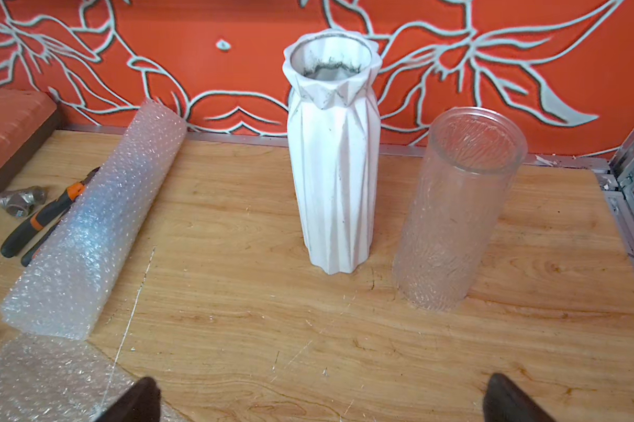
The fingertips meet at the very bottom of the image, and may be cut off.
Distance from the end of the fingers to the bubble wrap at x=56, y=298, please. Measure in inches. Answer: 14.7 inches.
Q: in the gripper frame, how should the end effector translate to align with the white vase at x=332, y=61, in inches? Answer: Right 0.2 inches; up 2.0 inches.
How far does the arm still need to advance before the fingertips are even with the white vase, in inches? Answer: 9.4 inches.
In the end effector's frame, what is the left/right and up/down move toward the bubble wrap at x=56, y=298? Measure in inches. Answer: Left 10.6 inches; down 6.2 inches.
